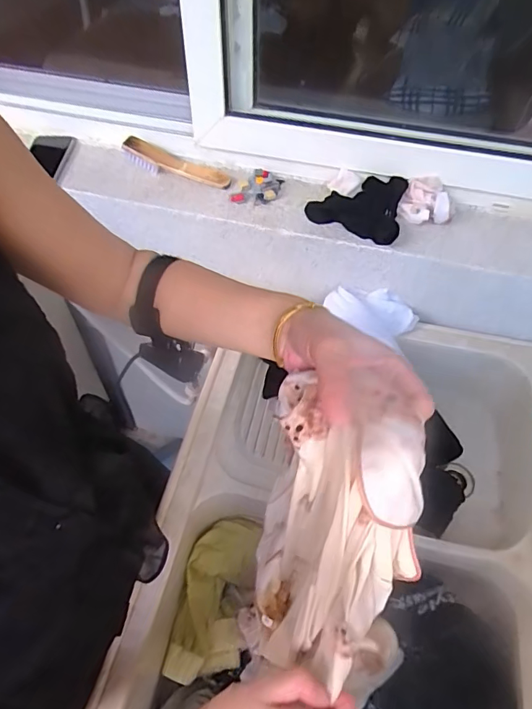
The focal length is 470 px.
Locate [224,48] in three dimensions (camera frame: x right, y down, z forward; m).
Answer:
(-0.065, -0.477, 0.729)

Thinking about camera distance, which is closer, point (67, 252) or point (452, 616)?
point (67, 252)

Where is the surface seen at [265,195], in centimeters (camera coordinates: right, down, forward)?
(-0.1, -27.9, 82.0)

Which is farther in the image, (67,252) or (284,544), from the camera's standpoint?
(284,544)

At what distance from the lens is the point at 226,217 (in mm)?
803

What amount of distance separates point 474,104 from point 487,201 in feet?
3.778

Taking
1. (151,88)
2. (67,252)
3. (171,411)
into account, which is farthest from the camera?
(171,411)

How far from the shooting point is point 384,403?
0.275m

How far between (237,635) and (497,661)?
34.0 cm

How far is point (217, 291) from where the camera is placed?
0.419m

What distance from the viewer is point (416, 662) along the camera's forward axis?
623 mm

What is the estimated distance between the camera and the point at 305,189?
84.6 centimetres

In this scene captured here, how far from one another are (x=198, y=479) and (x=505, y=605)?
18.43 inches

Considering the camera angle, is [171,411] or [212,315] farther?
[171,411]

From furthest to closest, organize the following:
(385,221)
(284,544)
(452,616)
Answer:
(385,221), (452,616), (284,544)

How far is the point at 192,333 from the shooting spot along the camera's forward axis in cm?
42.7

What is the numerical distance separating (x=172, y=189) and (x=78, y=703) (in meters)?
0.752

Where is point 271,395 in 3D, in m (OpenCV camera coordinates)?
(0.009, 0.067, 0.779)

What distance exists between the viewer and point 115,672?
52.4 centimetres

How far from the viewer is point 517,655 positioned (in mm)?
629

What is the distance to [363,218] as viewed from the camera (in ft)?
2.549

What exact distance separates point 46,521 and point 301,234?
1.955ft

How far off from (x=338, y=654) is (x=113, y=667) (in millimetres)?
304
